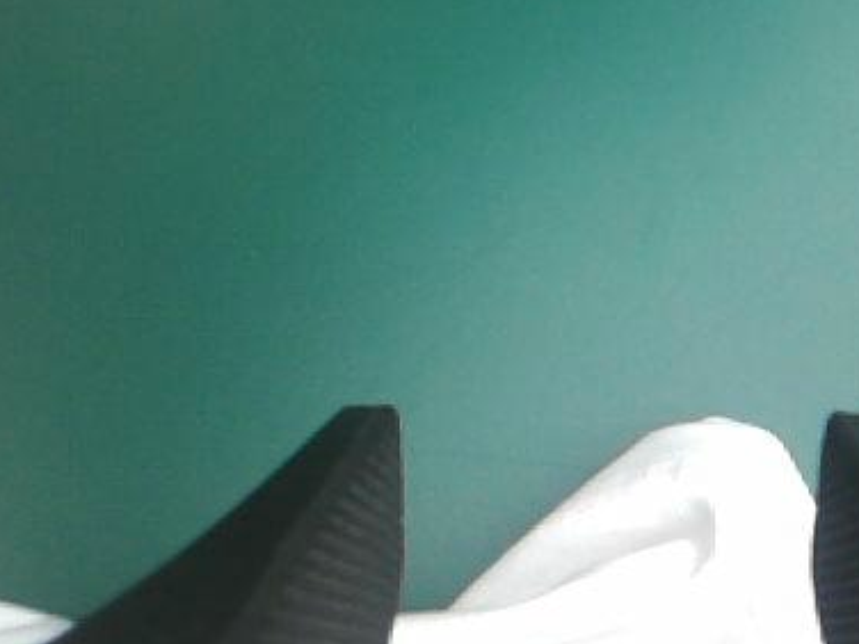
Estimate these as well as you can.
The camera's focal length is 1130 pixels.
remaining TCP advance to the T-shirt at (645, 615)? 4.5 inches.
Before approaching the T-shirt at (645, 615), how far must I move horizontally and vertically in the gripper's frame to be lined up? Right 0.4 inches; down 4.6 inches.
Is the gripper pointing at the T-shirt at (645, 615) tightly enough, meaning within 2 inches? Nope.
